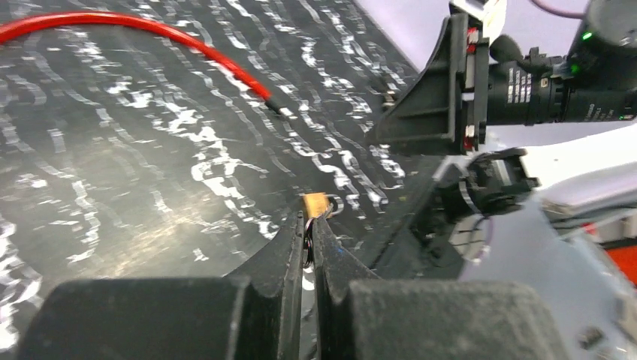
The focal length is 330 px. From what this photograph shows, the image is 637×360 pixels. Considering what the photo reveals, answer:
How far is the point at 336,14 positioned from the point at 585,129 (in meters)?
0.54

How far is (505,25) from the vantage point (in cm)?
59.9

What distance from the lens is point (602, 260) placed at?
2.492 ft

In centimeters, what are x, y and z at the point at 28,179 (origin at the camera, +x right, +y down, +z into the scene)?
(-26.6, -0.3, 30.0)

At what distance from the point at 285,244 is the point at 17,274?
29.8 cm

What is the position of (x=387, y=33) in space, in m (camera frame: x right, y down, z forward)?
(0.165, -0.329, 0.708)

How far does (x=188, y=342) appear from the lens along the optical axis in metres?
0.03

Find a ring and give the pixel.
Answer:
[309,241]

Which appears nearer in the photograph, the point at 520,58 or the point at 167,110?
the point at 520,58

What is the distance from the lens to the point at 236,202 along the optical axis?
388 millimetres

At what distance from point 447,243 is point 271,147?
32.4 cm

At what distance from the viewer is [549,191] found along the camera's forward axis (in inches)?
29.03

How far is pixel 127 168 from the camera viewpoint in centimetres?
34.5

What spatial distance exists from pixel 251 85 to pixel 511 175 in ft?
1.25

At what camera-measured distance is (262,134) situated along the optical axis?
445mm

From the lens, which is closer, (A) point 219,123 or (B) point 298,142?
(A) point 219,123

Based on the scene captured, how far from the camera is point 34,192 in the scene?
298 millimetres

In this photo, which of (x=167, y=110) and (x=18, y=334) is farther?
(x=167, y=110)
